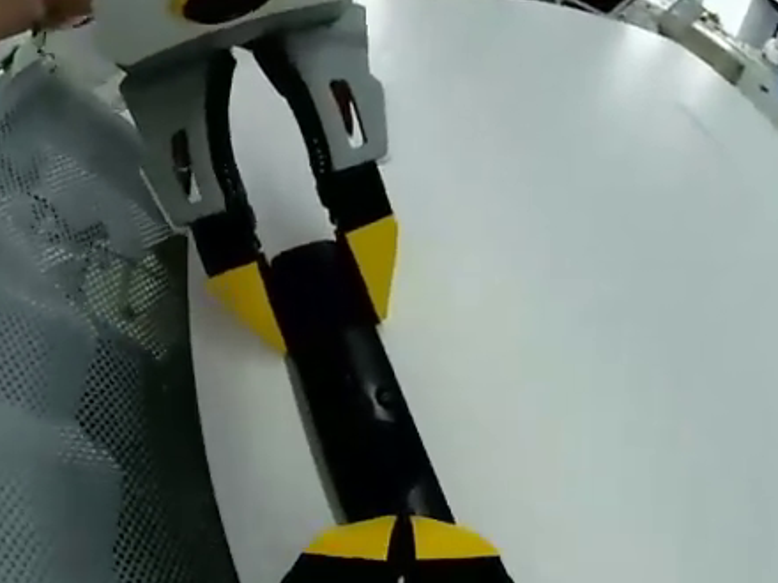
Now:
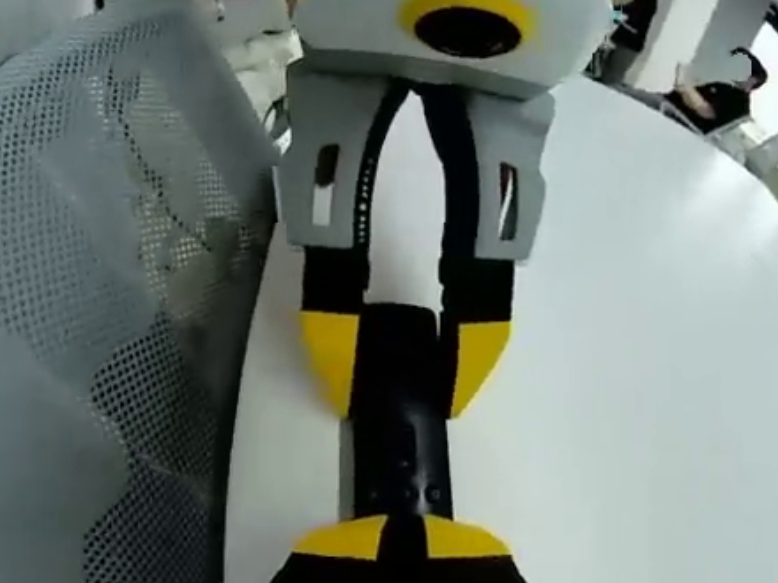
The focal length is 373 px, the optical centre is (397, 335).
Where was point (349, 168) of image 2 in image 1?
[199, 145]
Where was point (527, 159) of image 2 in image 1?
[354, 69]
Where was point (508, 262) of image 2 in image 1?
[369, 164]
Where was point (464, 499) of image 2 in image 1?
[422, 400]
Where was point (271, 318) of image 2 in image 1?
[197, 297]
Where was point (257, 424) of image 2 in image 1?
[214, 394]
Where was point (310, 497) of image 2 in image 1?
[277, 442]
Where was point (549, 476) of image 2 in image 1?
[504, 355]
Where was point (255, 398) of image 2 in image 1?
[207, 371]
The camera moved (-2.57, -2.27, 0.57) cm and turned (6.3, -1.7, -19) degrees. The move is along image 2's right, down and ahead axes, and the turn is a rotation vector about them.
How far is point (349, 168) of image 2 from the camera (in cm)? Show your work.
Same point in image 1: (199, 145)
Lens distortion: too large to triangulate
Depth by eye ≈ 11.2 cm
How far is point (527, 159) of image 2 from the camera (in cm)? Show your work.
Same point in image 1: (354, 69)
Lens distortion: too large to triangulate
Depth by eye ≈ 11.5 cm
